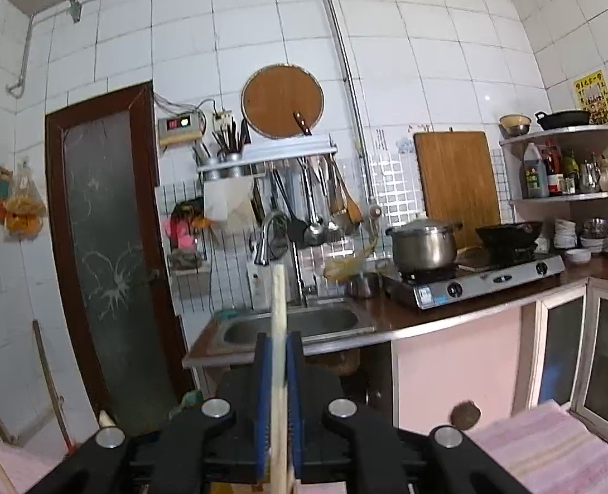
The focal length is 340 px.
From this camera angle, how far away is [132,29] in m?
1.38

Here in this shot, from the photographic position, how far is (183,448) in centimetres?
5.8

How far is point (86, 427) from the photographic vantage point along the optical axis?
4.846 ft

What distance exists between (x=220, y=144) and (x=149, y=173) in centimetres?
36.1

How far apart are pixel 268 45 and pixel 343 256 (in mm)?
1071

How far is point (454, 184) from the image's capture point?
1.54 meters

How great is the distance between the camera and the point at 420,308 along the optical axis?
1029 millimetres

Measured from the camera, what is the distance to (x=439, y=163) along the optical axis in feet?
5.02

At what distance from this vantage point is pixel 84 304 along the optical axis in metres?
1.47

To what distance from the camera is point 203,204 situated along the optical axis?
130.5cm

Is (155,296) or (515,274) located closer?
(515,274)

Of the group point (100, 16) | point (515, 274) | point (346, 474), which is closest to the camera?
point (346, 474)

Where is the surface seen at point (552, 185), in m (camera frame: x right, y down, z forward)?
(1.268, -0.310, 1.390)

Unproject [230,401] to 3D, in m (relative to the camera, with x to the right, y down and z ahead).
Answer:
(-0.018, 0.039, 0.078)

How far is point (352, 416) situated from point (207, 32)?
181.2 cm

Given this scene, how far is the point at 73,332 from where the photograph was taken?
1.46 meters

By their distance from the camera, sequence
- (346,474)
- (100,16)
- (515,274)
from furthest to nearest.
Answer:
(100,16)
(515,274)
(346,474)

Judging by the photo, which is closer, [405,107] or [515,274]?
[515,274]

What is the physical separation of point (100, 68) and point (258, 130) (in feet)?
3.10

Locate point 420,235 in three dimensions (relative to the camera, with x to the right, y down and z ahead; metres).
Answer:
(0.405, -0.040, 1.142)

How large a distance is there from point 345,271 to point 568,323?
100.0cm

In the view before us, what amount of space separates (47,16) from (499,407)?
3.13 meters

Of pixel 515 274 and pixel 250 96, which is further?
pixel 250 96
